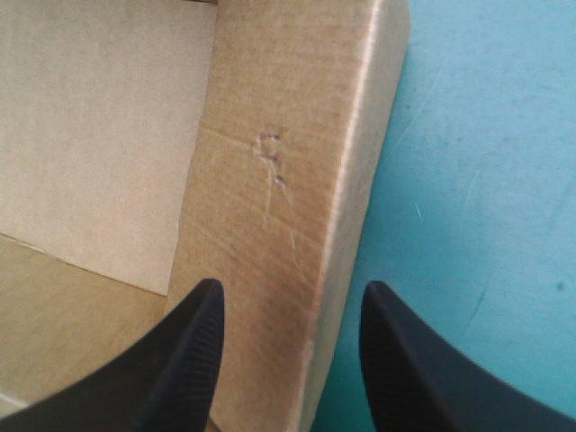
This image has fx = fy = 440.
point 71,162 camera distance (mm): 293
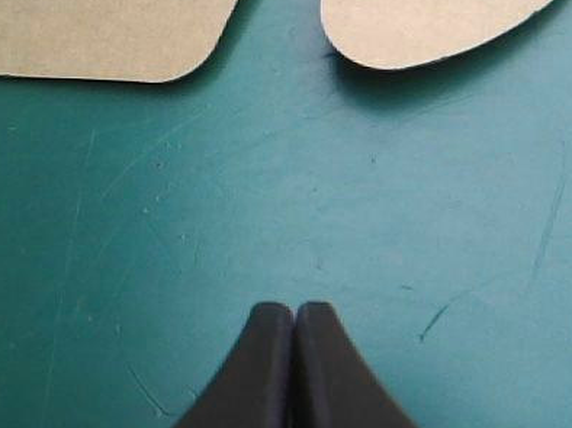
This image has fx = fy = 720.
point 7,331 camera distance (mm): 218
